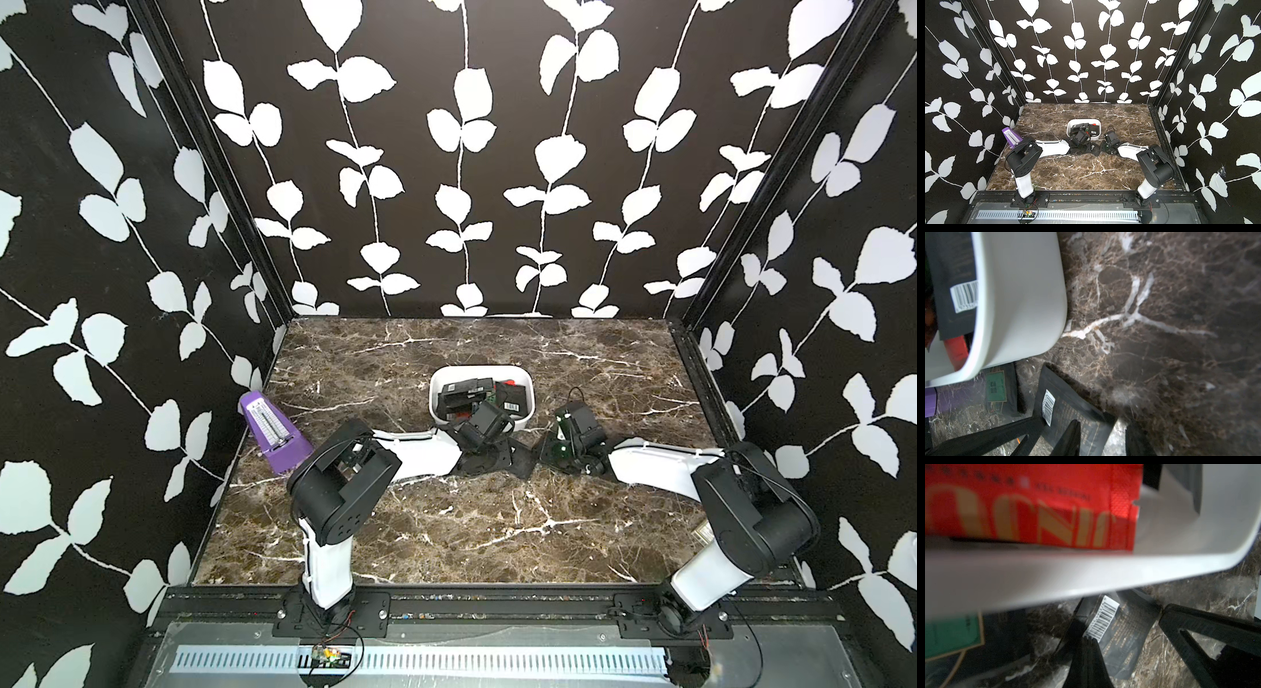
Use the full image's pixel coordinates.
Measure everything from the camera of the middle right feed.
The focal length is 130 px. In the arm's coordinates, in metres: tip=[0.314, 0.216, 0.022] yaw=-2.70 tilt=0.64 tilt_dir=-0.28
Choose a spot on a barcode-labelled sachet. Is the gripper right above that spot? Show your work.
Barcode-labelled sachet: at (955, 281)
Going straight down, the gripper lands at: (1108, 416)
Error right in the picture ≈ -0.086 m
Error up in the picture ≈ 0.094 m
Picture right, in the arm's axes = (cos(yaw), sin(yaw)) = (cos(-2.70), sin(-2.70)) = (-0.904, -0.427)
Picture up, in the arm's axes = (-sin(yaw), cos(yaw)) = (0.427, -0.904)
Move = error right · picture right + error up · picture up = -0.086 · (-0.904, -0.427) + 0.094 · (0.427, -0.904) = (0.118, -0.048) m
Goal = tip + move = (0.314, 0.216) + (0.118, -0.048) = (0.432, 0.168) m
Distance to move = √(0.118² + (-0.048)²) = 0.127 m
Lined up (within 0.02 m)? 0.127 ≥ 0.02, so no
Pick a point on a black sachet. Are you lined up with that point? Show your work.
Black sachet: at (1070, 405)
Going straight down, the gripper lands at: (1108, 416)
Error right in the picture ≈ -0.035 m
Error up in the picture ≈ 0.002 m
Picture right, in the arm's axes = (cos(yaw), sin(yaw)) = (cos(-2.70), sin(-2.70)) = (-0.904, -0.427)
Picture up, in the arm's axes = (-sin(yaw), cos(yaw)) = (0.427, -0.904)
Move = error right · picture right + error up · picture up = -0.035 · (-0.904, -0.427) + 0.002 · (0.427, -0.904) = (0.032, 0.013) m
Goal = tip + move = (0.314, 0.216) + (0.032, 0.013) = (0.346, 0.229) m
Distance to move = √(0.032² + 0.013²) = 0.035 m
Lined up (within 0.02 m)? 0.035 ≥ 0.02, so no
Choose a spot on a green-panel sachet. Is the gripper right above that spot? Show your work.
Green-panel sachet: at (996, 388)
Going straight down, the gripper lands at: (1108, 416)
Error right in the picture ≈ -0.161 m
Error up in the picture ≈ -0.004 m
Picture right, in the arm's axes = (cos(yaw), sin(yaw)) = (cos(-2.70), sin(-2.70)) = (-0.904, -0.427)
Picture up, in the arm's axes = (-sin(yaw), cos(yaw)) = (0.427, -0.904)
Move = error right · picture right + error up · picture up = -0.161 · (-0.904, -0.427) + (-0.004) · (0.427, -0.904) = (0.144, 0.072) m
Goal = tip + move = (0.314, 0.216) + (0.144, 0.072) = (0.458, 0.288) m
Distance to move = √(0.144² + 0.072²) = 0.161 m
Lined up (within 0.02 m)? 0.161 ≥ 0.02, so no
